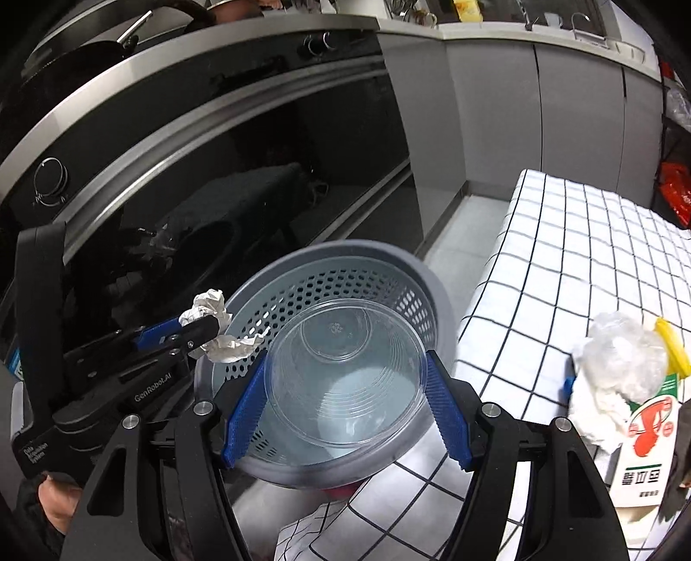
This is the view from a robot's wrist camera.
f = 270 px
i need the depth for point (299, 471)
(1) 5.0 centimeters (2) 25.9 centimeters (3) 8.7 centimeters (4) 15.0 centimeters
4
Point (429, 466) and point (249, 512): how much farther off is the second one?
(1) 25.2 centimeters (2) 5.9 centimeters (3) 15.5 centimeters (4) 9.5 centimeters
1
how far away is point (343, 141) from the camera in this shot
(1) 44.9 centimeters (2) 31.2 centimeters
1
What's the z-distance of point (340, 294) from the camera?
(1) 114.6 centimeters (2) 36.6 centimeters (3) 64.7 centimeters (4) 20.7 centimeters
2
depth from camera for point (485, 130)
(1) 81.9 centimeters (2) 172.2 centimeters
1
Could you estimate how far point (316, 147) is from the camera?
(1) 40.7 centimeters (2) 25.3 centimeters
1
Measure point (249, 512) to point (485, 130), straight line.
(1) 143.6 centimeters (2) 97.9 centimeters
1
